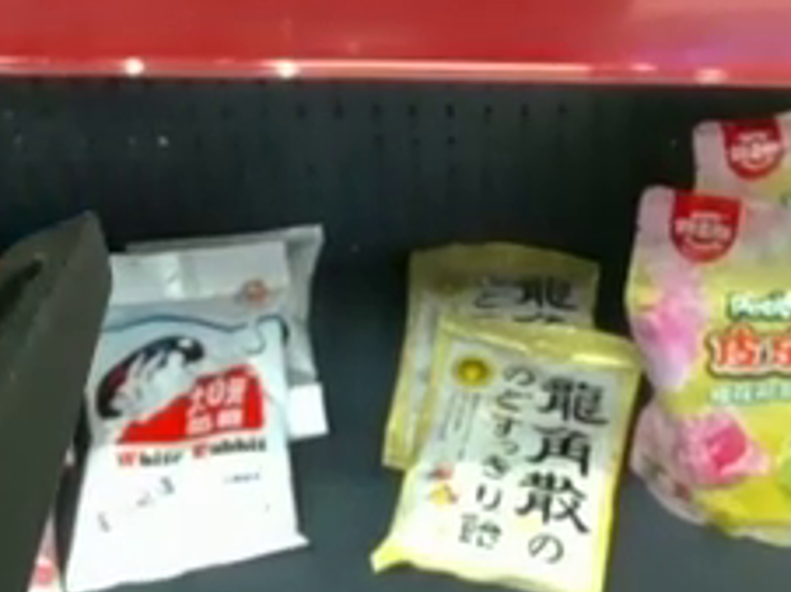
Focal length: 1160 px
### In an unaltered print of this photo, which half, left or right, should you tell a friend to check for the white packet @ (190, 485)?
Left.

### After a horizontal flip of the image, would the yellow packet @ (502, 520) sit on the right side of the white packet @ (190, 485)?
No.

